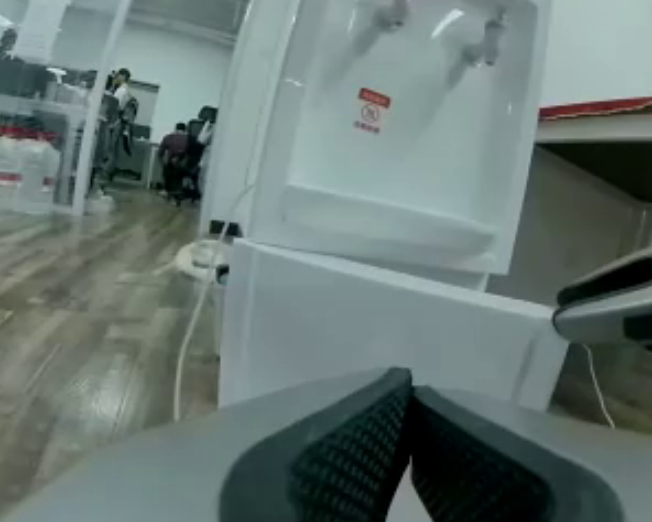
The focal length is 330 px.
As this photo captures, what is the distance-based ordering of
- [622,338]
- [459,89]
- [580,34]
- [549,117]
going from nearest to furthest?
[622,338]
[459,89]
[549,117]
[580,34]

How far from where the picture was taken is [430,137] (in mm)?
332

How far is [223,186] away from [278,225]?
2368mm

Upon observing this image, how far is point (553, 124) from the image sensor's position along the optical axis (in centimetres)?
57.1

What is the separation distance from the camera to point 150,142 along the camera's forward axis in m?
4.556

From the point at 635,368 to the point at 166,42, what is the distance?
19.724ft

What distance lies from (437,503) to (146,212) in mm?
3259

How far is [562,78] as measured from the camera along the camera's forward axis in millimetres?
864

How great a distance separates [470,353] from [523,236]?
0.925 m

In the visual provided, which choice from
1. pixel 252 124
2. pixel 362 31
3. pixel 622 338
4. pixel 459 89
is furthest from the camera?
pixel 252 124

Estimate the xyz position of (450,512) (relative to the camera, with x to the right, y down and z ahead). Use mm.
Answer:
(33, 76, 82)

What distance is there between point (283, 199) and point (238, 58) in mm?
2549

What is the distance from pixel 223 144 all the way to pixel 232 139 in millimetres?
73

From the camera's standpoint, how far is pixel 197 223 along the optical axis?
9.093ft

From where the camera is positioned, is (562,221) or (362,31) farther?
(562,221)

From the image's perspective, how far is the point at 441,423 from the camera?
0.086 m

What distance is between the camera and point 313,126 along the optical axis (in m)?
0.307

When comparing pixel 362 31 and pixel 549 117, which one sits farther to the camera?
pixel 549 117

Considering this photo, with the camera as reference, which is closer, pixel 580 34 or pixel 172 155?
pixel 580 34

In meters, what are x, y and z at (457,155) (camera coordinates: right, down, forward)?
(0.146, -0.121, 0.341)

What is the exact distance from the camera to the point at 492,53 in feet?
0.923

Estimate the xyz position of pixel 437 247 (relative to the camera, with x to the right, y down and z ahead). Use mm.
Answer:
(114, -13, 326)

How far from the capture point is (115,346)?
79.0 cm
